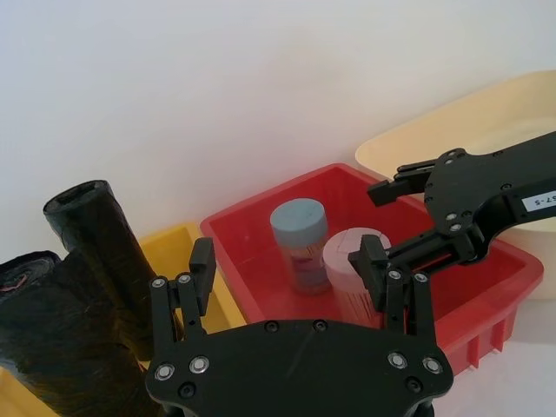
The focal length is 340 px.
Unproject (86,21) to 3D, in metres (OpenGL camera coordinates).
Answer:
(-0.162, 0.160, -0.287)

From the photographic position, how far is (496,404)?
22.0 cm

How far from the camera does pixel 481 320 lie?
0.200 m

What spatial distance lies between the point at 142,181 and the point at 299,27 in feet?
0.762

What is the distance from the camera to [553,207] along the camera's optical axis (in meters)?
0.167

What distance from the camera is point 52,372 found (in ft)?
0.541

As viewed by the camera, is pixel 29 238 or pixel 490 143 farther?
pixel 490 143

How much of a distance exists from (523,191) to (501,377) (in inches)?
5.66

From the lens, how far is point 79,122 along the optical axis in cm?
30.8

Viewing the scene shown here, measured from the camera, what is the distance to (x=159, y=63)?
1.051 ft

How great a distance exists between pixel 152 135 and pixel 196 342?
0.890 feet

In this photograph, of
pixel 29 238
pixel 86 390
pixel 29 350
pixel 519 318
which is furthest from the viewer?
pixel 29 238

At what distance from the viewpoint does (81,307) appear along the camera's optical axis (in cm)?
16.6

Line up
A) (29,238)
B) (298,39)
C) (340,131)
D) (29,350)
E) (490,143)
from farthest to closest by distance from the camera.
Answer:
(490,143)
(340,131)
(298,39)
(29,238)
(29,350)

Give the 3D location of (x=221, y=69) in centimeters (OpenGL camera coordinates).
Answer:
(-5.6, 14.2, -34.5)

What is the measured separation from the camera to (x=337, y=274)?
236 mm

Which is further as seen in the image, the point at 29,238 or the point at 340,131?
the point at 340,131

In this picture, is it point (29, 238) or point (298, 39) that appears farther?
point (298, 39)

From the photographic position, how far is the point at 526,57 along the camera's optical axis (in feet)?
1.744

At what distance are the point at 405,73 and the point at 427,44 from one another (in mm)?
48

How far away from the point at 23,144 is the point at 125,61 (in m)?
0.115

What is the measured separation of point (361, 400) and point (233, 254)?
0.292 meters

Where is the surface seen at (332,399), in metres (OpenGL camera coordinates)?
(0.016, -0.054, -0.097)
